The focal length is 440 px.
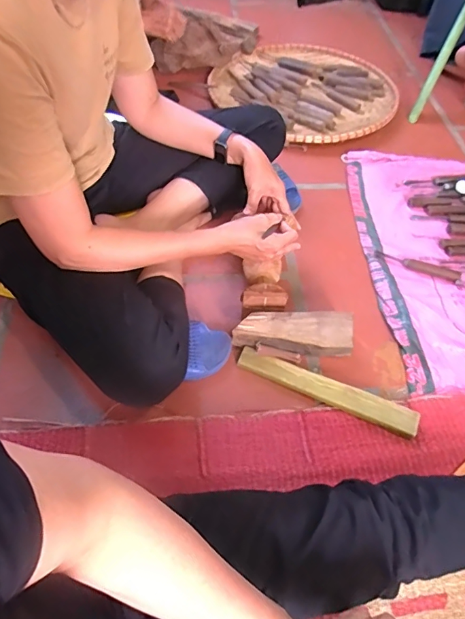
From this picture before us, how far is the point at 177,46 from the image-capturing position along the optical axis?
3.817 ft

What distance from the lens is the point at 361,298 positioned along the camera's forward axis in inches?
32.26

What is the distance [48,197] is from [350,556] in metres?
0.55

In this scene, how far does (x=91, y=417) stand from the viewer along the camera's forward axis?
0.66 meters

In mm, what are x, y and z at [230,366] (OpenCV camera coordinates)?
(-3, 94, 723)

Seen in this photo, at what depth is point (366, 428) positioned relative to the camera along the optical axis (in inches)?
26.63

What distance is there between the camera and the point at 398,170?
3.348ft

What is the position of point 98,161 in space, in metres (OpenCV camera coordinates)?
(-0.224, -0.247, 0.742)

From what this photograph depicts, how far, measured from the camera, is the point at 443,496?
1.740 feet

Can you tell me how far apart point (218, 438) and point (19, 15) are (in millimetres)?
567

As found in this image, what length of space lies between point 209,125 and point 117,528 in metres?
0.68

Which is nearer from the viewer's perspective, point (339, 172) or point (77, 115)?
point (77, 115)

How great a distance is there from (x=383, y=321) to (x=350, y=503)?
383 millimetres

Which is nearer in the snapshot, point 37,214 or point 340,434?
point 37,214

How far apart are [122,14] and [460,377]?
0.78 meters

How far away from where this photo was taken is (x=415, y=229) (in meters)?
0.92

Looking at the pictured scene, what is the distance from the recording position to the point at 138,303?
0.59 metres

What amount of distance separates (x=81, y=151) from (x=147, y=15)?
0.61 meters

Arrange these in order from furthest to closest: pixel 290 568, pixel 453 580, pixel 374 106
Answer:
pixel 374 106
pixel 453 580
pixel 290 568

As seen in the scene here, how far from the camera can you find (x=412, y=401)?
0.70 m

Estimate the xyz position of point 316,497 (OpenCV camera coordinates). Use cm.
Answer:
(9.4, 21.1, 49.7)

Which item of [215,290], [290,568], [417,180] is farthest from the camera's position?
[417,180]

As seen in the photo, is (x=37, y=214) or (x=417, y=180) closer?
(x=37, y=214)
